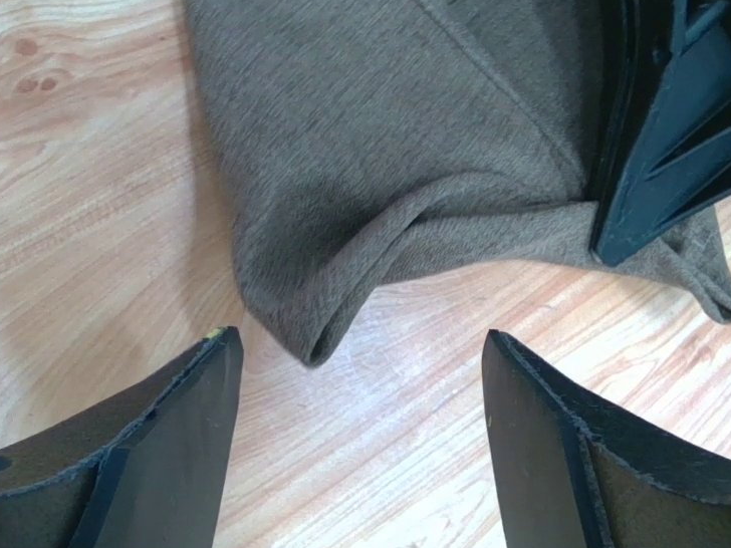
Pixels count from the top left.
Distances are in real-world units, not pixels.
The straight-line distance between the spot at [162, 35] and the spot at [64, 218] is 6.2 centimetres.
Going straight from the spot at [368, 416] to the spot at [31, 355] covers 10.6 centimetres.
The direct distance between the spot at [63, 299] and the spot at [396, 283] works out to 10.5 centimetres.
